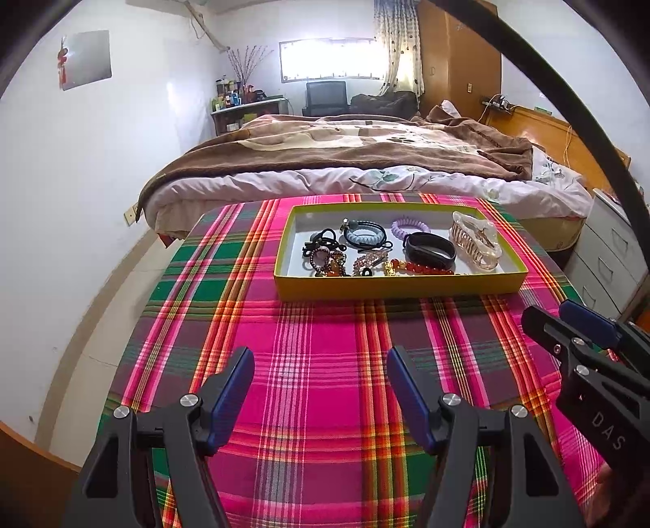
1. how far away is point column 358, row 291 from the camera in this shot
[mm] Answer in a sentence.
The distance from the camera to point column 358, row 291 is 231 mm.
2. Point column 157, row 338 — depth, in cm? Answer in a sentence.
The depth of point column 157, row 338 is 21.7 cm.
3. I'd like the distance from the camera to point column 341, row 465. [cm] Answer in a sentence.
Point column 341, row 465 has a depth from the camera of 13.5 cm.
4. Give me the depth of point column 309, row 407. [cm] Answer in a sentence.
Measured from the camera, point column 309, row 407 is 16.9 cm away.
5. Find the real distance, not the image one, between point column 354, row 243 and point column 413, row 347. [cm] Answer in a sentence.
The distance from point column 354, row 243 to point column 413, row 347 is 15.1 cm.
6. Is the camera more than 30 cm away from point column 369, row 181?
yep
